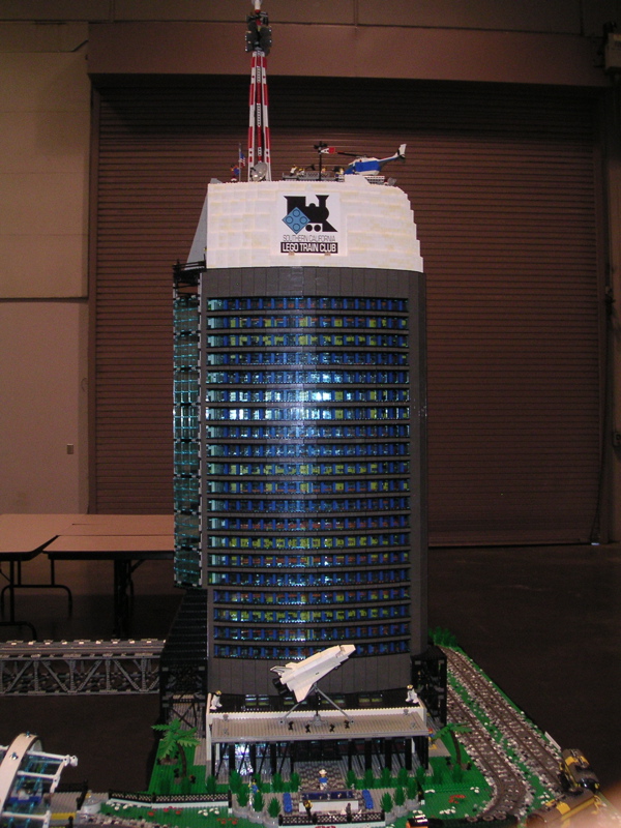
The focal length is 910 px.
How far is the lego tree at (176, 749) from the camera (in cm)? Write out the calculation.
Endpoints: (181, 722), (181, 779)
Physical size ~ 13.1 cm
Size in the image = 779 - 722 = 57 px
Depth = focal length * physical size / size in the image = 910 * 13.1 / 57 = 209.1 cm
